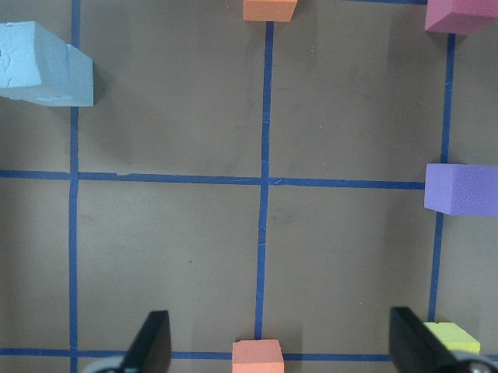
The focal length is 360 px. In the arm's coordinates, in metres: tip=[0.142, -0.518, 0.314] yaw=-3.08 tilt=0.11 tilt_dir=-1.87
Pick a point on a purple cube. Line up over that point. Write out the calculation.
Purple cube: pixel (459, 189)
Spot straight below the gripper: (252, 227)
Offset right in the picture ~ 0.239 m
Offset up in the picture ~ 0.044 m
Picture right, in the arm's axes = (cos(yaw), sin(yaw)) = (cos(-3.08), sin(-3.08)) = (-0.998, -0.062)
Picture up, in the arm's axes = (-sin(yaw), cos(yaw)) = (0.062, -0.998)
Move = offset right * picture right + offset up * picture up = 0.239 * (-0.998, -0.062) + 0.044 * (0.062, -0.998) = (-0.236, -0.059) m
New position = tip + move = (0.142, -0.518) + (-0.236, -0.059) = (-0.094, -0.577) m
Distance to move = sqrt((-0.236)**2 + (-0.059)**2) = 0.243 m
Lined up before the move (within 0.02 m)? 0.243 >= 0.02, so no
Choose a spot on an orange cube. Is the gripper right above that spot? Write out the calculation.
Orange cube: pixel (253, 357)
Spot straight below the gripper: (252, 227)
Offset right in the picture ~ -0.004 m
Offset up in the picture ~ -0.155 m
Picture right, in the arm's axes = (cos(yaw), sin(yaw)) = (cos(-3.08), sin(-3.08)) = (-0.998, -0.062)
Picture up, in the arm's axes = (-sin(yaw), cos(yaw)) = (0.062, -0.998)
Move = offset right * picture right + offset up * picture up = -0.004 * (-0.998, -0.062) + (-0.155) * (0.062, -0.998) = (-0.006, 0.155) m
New position = tip + move = (0.142, -0.518) + (-0.006, 0.155) = (0.136, -0.363) m
Distance to move = sqrt((-0.006)**2 + 0.155**2) = 0.155 m
Lined up (within 0.02 m)? 0.155 >= 0.02, so no
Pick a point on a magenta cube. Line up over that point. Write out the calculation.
Magenta cube: pixel (462, 17)
Spot straight below the gripper: (252, 227)
Offset right in the picture ~ 0.248 m
Offset up in the picture ~ 0.244 m
Picture right, in the arm's axes = (cos(yaw), sin(yaw)) = (cos(-3.08), sin(-3.08)) = (-0.998, -0.062)
Picture up, in the arm's axes = (-sin(yaw), cos(yaw)) = (0.062, -0.998)
Move = offset right * picture right + offset up * picture up = 0.248 * (-0.998, -0.062) + 0.244 * (0.062, -0.998) = (-0.232, -0.259) m
New position = tip + move = (0.142, -0.518) + (-0.232, -0.259) = (-0.090, -0.777) m
Distance to move = sqrt((-0.232)**2 + (-0.259)**2) = 0.348 m
Lined up before the move (within 0.02 m)? 0.348 >= 0.02, so no
